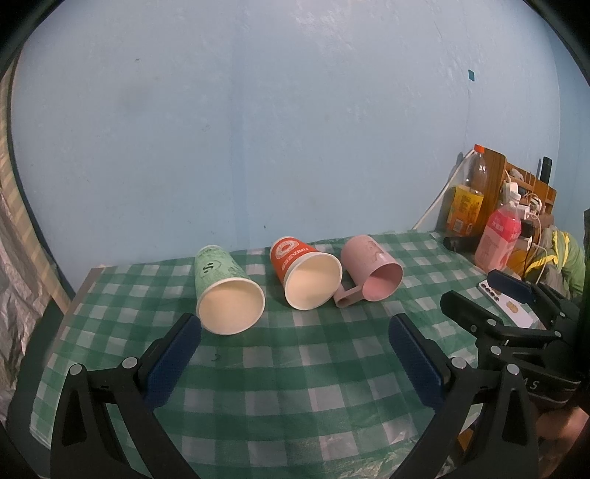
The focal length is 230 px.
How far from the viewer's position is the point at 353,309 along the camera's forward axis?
32.7 cm

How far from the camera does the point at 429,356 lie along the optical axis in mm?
68

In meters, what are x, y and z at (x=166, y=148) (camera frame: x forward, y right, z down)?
(0.311, -0.212, -0.167)

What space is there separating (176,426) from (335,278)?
29.1cm

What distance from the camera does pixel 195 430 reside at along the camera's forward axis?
161 mm

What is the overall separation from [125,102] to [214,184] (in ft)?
0.77

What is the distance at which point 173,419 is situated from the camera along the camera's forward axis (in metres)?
0.17

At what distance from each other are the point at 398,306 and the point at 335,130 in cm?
32.4

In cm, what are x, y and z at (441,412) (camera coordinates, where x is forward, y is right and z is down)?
(4.2, 4.3, 4.8)

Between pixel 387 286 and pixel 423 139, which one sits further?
pixel 423 139

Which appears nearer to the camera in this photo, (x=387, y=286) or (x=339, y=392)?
(x=339, y=392)

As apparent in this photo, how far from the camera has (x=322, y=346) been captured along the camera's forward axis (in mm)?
271

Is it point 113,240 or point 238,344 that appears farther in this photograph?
point 113,240

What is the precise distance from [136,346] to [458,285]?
0.57 m

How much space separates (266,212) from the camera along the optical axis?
42.4 cm

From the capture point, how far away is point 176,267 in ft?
1.29

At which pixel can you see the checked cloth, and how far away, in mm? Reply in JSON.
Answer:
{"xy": [295, 387], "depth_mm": 221}

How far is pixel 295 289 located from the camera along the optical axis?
13.18 inches
